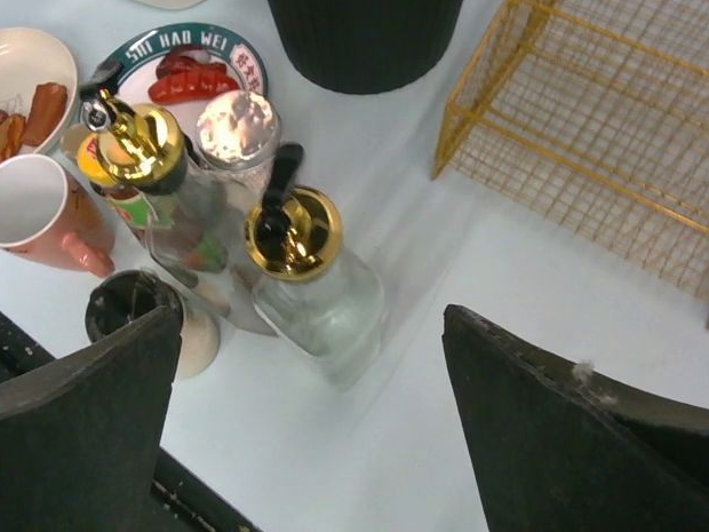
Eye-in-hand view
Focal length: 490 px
Suppose the shaker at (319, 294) stays put and the mug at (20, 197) is blown toward it. Would the mug drift to the right in the photo?
yes

If a divider is placed between the shaker and the mug, on which side of it in the image does the mug end up, left or right?
left

Suppose the image is rotated 180 degrees. Which of the mug or the shaker would end up nearer the bottom edge?
the mug

Reading the image from its top edge downward, does the mug come after the shaker?
no

If the camera's view of one object were obstructed by the other after lining them up, which would be getting obstructed, the shaker or the mug?
the mug

With sorted(objs, key=lambda o: o.x), would the silver-lidded jar appear before or after a detection at the image's centre column?
before

